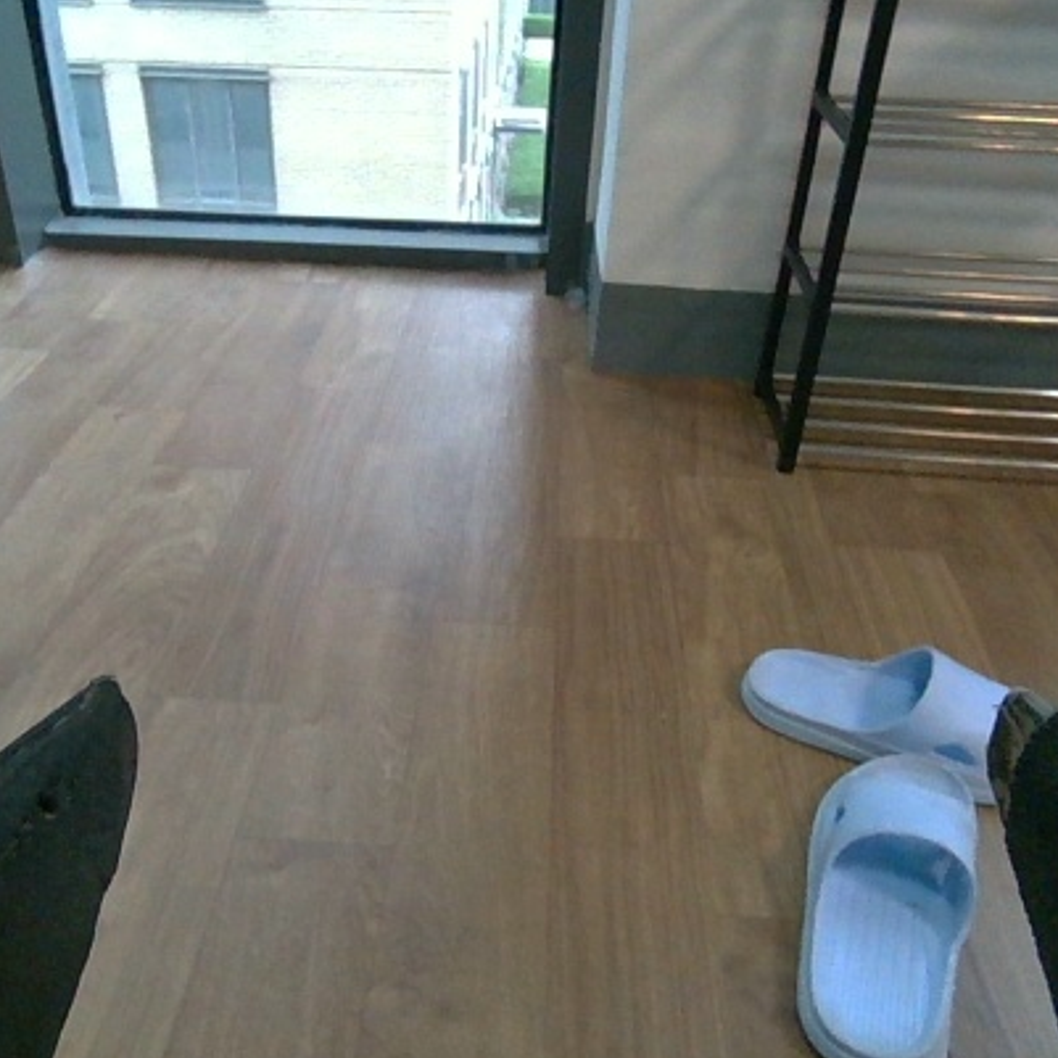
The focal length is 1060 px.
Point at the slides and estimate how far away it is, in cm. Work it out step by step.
Position in the image: (890, 916)
Edges: (805, 914), (970, 928)
Span in the image = √((970 − 805)² + (928 − 914)²) = 166 px
Physical span ≈ 9.3 cm
Depth = focal length × physical span ÷ span in the image = 1060 × 9.3 ÷ 166 = 59.4 cm
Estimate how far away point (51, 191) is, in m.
1.60
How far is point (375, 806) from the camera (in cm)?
72.1
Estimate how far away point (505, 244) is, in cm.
156.7
